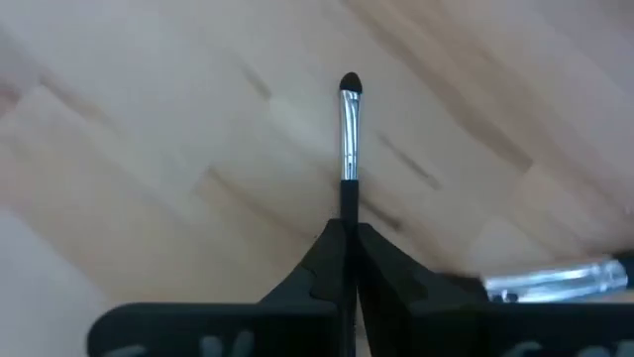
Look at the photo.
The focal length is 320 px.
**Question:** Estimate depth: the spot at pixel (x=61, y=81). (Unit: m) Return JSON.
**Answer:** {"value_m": 0.084}

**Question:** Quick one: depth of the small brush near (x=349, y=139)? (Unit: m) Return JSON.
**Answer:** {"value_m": 0.089}

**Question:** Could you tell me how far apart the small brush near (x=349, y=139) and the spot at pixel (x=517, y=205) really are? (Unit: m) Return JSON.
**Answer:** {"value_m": 0.051}

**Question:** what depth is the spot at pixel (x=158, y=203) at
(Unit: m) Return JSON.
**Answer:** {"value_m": 0.086}

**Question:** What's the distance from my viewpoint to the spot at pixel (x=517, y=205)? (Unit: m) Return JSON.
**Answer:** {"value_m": 0.090}

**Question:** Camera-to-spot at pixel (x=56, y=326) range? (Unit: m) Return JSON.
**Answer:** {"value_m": 0.086}

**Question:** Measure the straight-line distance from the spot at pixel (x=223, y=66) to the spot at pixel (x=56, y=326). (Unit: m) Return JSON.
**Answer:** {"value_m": 0.083}

